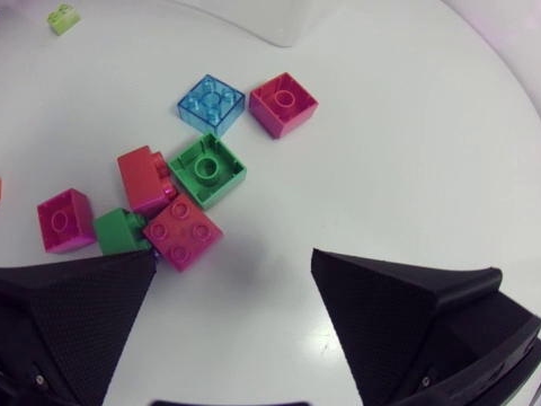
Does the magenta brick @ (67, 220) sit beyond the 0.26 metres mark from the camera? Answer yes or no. no
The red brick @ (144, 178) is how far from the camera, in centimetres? I'd say 11.8 centimetres.
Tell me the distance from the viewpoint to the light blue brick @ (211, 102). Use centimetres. Approximately 14.7 centimetres.
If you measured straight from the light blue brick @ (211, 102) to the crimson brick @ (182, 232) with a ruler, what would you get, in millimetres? The distance is about 82 millimetres.
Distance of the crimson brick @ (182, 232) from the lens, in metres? 0.126 metres from the camera.
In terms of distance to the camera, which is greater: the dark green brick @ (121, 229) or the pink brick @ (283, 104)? That's the pink brick.
